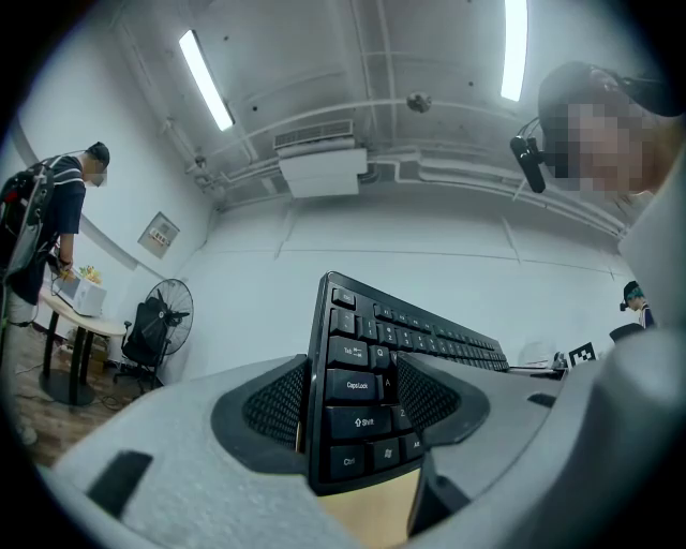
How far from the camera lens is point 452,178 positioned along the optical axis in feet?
4.548

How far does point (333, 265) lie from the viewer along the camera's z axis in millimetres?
1126

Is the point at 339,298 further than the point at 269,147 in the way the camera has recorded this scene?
No

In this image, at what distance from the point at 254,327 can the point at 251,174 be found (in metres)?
1.788

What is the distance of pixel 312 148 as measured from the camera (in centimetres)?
141.3

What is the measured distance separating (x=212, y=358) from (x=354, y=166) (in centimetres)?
205.3

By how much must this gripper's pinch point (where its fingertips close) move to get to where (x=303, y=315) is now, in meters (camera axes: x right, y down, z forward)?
(-0.269, 0.214, 0.883)

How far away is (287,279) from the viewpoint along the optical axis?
109.5 centimetres

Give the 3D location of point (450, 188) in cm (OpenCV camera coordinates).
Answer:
(113.5, -92.2, 143.9)

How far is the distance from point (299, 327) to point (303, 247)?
1.937ft

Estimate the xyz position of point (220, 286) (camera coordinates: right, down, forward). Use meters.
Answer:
(-0.988, 0.104, 1.095)

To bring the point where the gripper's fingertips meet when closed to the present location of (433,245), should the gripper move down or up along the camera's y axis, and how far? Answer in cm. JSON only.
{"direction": "up", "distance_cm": 28.0}

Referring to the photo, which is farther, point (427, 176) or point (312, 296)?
point (427, 176)

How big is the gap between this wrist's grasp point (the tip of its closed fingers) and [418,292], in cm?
104.1

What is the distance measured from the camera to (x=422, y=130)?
1125 millimetres

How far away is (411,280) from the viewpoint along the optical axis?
3.486 ft

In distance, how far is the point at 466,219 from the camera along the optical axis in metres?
1.264

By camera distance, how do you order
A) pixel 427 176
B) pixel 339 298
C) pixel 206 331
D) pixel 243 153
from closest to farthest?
pixel 339 298 < pixel 206 331 < pixel 427 176 < pixel 243 153

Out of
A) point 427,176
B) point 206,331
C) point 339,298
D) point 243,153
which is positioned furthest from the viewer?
point 243,153

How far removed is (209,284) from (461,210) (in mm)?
2374

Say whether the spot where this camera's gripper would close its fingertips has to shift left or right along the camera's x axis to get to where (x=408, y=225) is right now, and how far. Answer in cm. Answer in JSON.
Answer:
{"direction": "right", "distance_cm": 51.6}

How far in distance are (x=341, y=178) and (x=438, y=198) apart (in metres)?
1.010

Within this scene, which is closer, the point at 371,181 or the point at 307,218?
the point at 307,218

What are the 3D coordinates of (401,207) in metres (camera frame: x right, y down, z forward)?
(0.500, -0.590, 1.335)

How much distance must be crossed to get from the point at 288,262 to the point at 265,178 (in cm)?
127.3

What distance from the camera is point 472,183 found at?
1359 millimetres

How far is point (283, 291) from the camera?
3.482 ft
